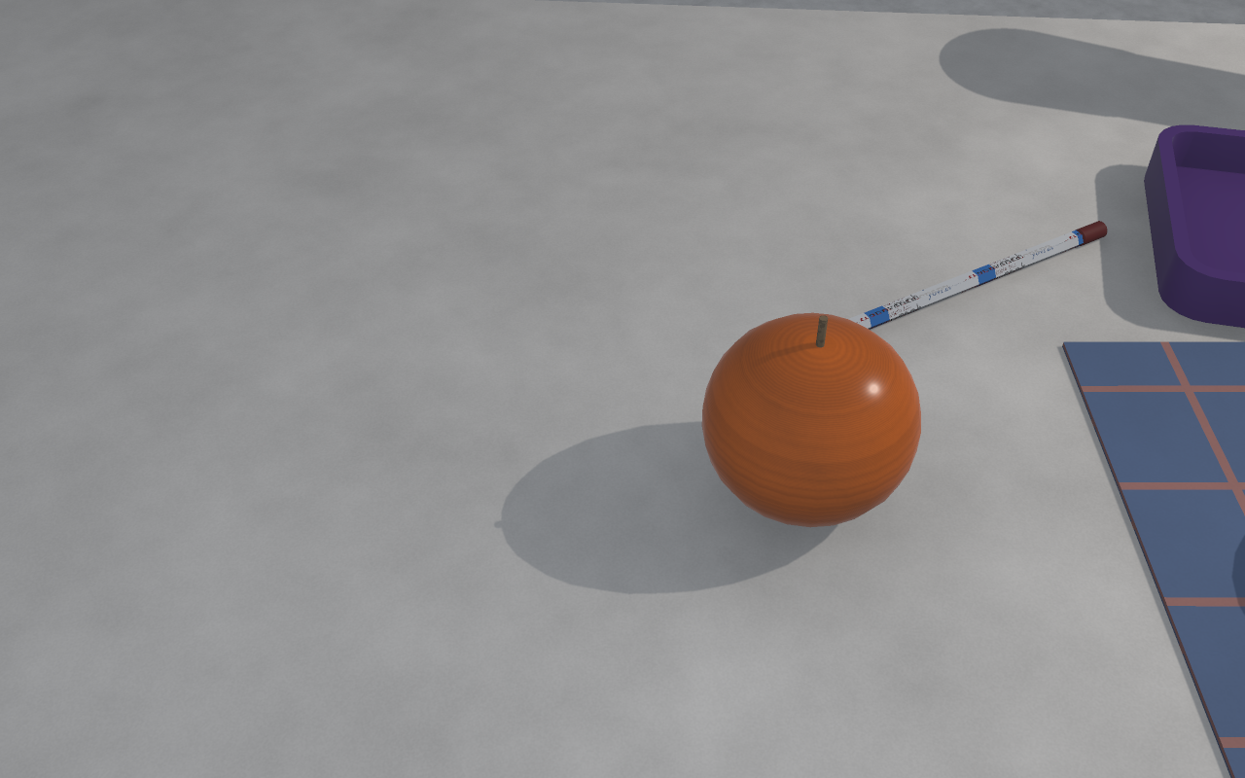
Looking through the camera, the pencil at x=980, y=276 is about 447 millimeters away.
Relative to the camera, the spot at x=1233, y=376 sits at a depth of 409 millimeters.
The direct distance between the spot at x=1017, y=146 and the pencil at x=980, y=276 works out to 111 millimeters.
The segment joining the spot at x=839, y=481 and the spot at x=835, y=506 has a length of 10 millimeters.
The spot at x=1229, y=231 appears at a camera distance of 466 millimeters.
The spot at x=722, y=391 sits 342 millimeters from the camera.
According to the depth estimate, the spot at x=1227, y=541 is 356 millimeters from the camera.
